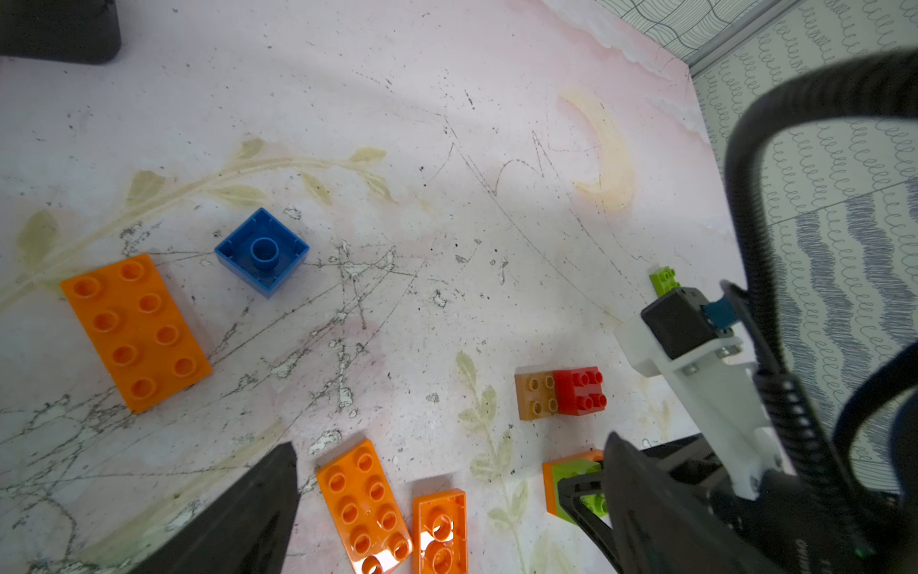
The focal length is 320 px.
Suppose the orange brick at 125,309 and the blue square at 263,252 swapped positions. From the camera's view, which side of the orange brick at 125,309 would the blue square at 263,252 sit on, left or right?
left
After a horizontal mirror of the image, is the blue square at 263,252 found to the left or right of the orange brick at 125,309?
left
